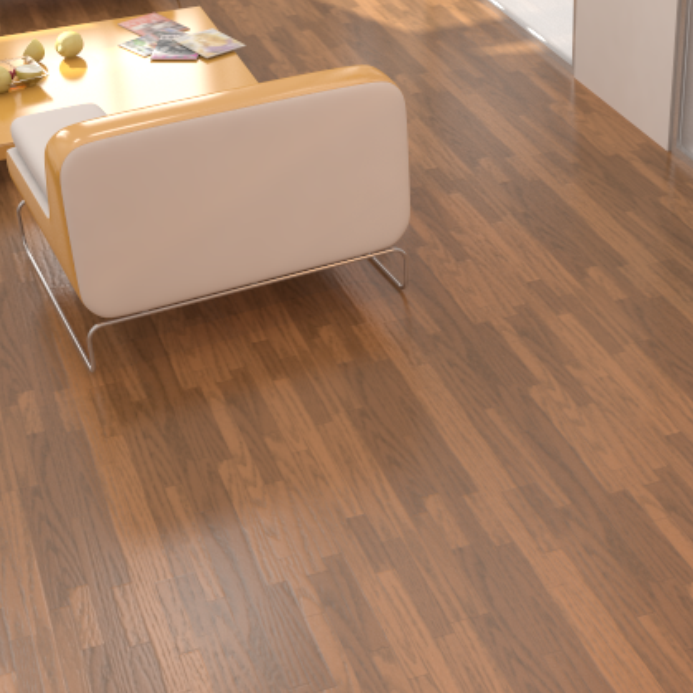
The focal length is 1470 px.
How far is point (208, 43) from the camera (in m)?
5.35
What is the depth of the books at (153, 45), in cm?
540.2
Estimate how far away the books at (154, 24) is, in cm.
554.2
